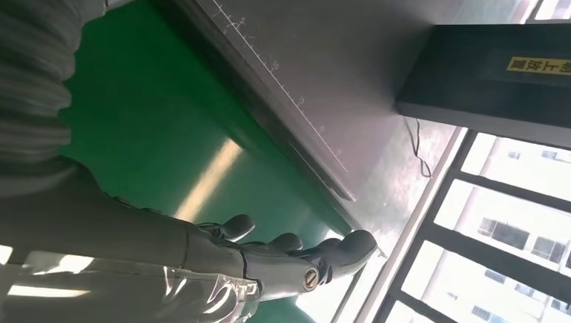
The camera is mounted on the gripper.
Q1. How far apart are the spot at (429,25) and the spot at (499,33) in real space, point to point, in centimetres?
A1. 9.1 centimetres

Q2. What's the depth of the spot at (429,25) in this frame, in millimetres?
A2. 458 millimetres

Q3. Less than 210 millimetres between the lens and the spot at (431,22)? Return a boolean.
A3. false

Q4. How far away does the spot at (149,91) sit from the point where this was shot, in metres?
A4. 0.281 metres

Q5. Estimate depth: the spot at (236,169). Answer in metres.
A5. 0.367 metres

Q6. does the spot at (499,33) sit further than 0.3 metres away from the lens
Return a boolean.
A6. true

